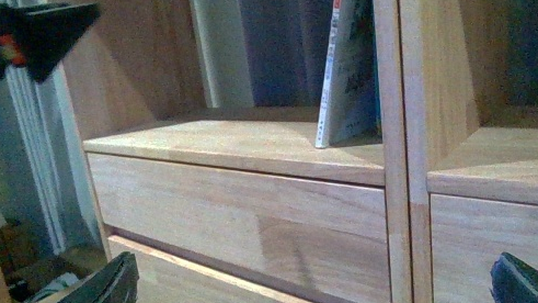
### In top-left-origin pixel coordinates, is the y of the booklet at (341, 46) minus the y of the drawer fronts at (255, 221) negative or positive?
Negative

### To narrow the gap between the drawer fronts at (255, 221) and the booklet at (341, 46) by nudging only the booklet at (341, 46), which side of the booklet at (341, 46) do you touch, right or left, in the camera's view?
Right

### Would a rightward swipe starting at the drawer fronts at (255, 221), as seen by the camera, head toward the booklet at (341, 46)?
Yes

